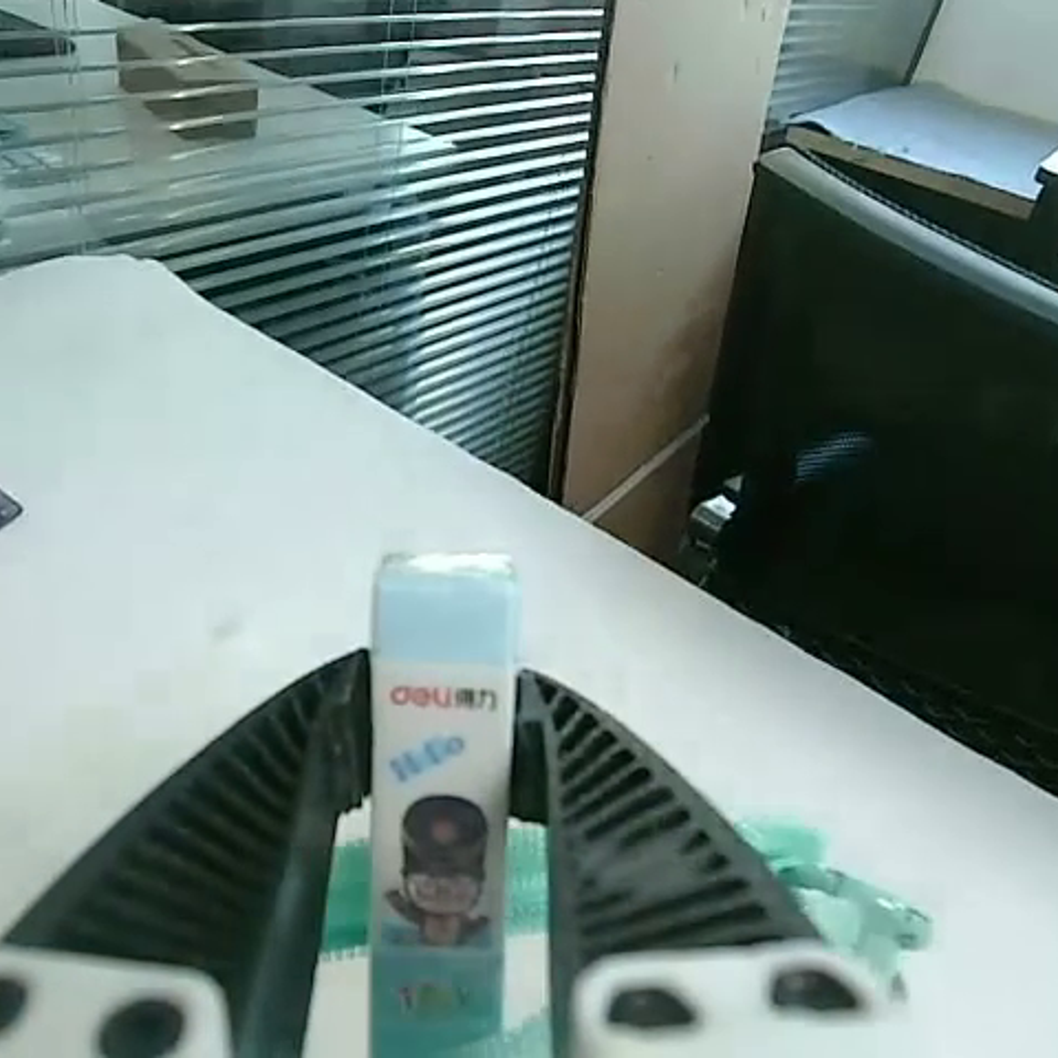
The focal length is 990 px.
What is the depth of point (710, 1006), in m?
0.074
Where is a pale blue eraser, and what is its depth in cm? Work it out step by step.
Pixel: (444, 772)
Edges: (371, 804), (507, 806)
Span in pixels = √((507 - 371)² + (806 - 804)²) = 136 px
Physical span ≈ 1.8 cm
Depth = focal length × physical span / span in pixels = 990 × 1.8 / 136 = 13.1 cm
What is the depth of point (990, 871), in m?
0.391
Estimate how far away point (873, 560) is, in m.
0.600
